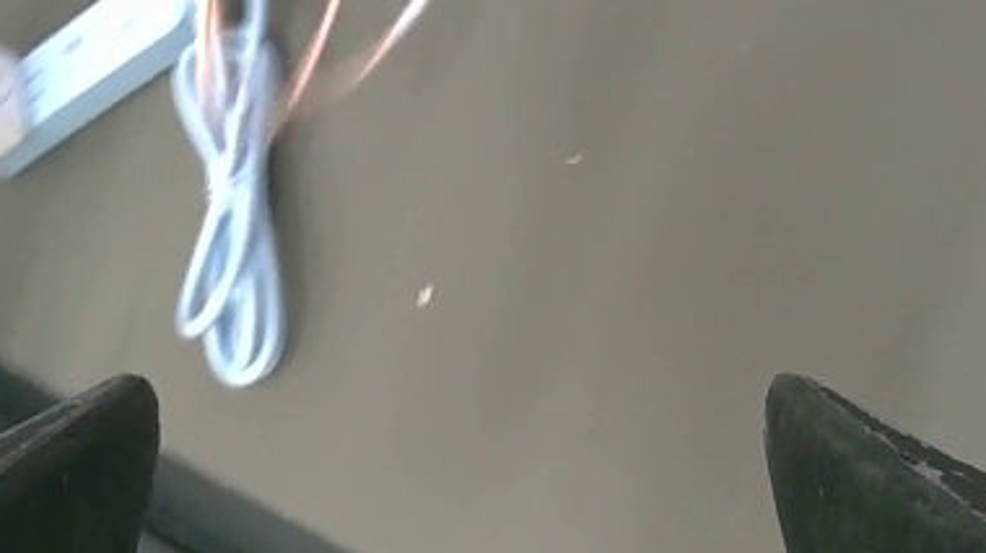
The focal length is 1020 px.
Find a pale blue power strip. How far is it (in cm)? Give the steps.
Location: (136, 32)
Endpoints: (67, 23), (123, 98)
Apparent size = sqrt((123 - 67)^2 + (98 - 23)^2) = 94 px
True size: about 5.2 cm
Depth = focal length * true size / apparent size = 1020 * 5.2 / 94 = 56.4 cm
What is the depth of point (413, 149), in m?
0.467
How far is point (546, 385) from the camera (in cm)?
41.9
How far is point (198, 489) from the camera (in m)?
0.503
